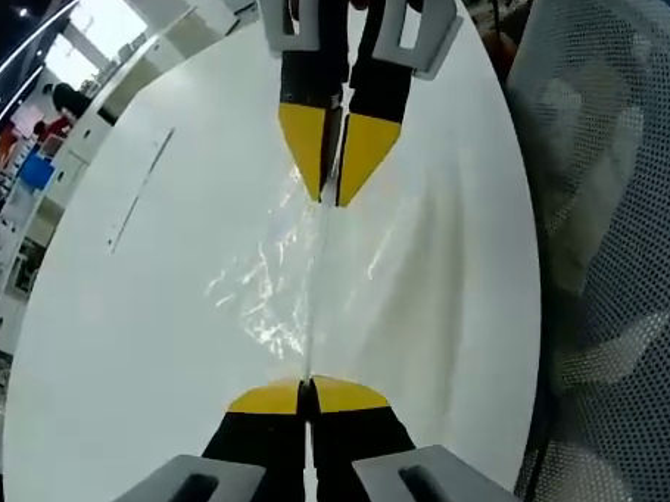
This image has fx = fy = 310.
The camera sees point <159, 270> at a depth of 34.7 cm.
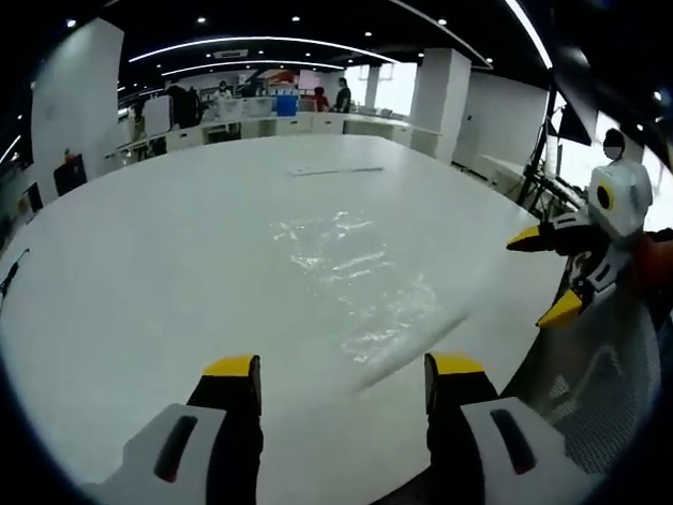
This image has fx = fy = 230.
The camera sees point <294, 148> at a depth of 76.8 cm.
